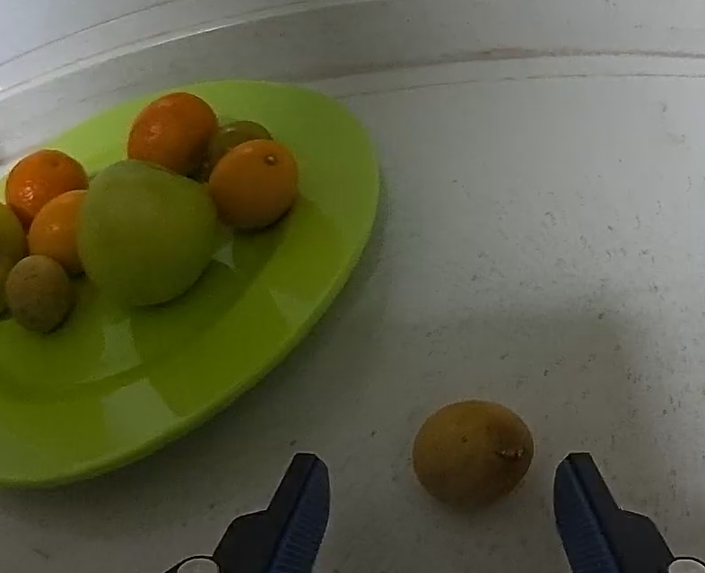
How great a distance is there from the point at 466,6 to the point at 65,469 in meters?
0.288

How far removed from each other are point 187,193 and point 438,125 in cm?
13.3

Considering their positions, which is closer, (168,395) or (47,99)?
(168,395)

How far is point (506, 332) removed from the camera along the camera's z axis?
0.165 m

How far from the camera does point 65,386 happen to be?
171 millimetres

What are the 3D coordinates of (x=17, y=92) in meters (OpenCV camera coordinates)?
(-0.218, -0.123, 0.292)

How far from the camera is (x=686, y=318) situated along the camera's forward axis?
157 millimetres

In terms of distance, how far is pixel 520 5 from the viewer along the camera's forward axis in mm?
275

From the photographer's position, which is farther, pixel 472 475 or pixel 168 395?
pixel 168 395

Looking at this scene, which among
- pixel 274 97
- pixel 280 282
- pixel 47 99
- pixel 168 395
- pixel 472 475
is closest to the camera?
pixel 472 475

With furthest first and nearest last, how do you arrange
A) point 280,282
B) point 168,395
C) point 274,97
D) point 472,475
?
point 274,97 → point 280,282 → point 168,395 → point 472,475

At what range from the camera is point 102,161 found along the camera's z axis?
0.263 metres

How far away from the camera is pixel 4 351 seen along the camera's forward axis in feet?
0.615

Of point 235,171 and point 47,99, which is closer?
point 235,171

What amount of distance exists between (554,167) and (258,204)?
123 mm

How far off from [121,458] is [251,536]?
6.4 centimetres

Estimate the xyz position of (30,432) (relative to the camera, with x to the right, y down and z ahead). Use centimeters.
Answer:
(-10.3, 4.3, 14.8)

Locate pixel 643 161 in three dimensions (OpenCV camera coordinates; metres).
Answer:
(0.127, -0.057, 0.217)

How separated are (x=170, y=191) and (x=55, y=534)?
11.1 centimetres

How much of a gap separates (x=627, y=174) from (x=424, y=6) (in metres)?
0.148

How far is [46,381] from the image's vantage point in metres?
0.174

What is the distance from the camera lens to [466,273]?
18.5cm

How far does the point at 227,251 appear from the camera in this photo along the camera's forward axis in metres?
0.199
